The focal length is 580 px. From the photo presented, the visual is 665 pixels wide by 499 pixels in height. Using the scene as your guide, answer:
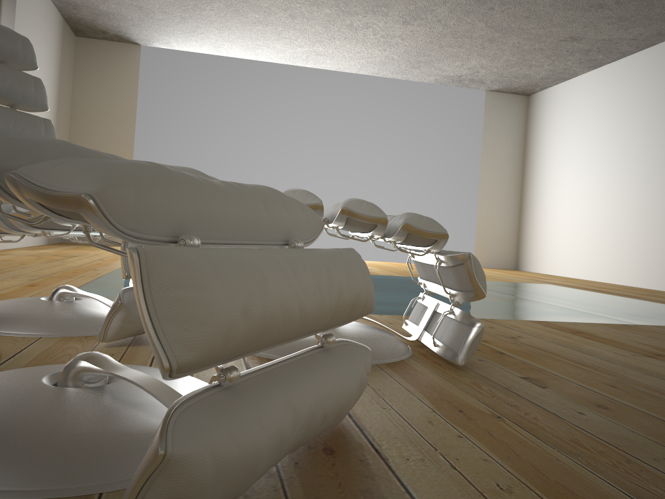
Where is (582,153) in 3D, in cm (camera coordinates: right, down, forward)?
(297, -94, 684)

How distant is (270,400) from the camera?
69cm

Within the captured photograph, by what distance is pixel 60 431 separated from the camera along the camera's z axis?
74 cm

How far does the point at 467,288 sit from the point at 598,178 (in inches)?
226

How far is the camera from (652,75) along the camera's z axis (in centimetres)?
582

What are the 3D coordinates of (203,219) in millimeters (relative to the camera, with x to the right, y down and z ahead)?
(-161, -16, 721)

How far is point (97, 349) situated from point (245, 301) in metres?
0.98

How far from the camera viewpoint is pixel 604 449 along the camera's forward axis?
3.11 ft

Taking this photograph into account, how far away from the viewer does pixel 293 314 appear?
691 millimetres

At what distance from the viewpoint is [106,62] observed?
22.7 ft

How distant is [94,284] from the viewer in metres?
2.79

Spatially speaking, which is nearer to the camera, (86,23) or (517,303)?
(517,303)

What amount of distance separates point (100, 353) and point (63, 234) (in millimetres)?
774

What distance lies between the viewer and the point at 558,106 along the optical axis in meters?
7.38

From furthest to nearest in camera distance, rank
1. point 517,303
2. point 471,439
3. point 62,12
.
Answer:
point 62,12 > point 517,303 > point 471,439

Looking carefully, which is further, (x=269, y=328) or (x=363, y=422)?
(x=363, y=422)

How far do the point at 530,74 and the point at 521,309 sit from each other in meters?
4.93

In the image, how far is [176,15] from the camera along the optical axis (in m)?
5.92

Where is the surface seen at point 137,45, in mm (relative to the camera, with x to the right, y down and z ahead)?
(-2365, -2258, 6975)

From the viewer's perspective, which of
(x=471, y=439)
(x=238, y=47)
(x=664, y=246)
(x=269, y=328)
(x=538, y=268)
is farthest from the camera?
(x=538, y=268)

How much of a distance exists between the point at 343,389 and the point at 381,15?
5.22 metres

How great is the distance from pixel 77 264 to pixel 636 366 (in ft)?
11.3

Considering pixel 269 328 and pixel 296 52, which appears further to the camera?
pixel 296 52
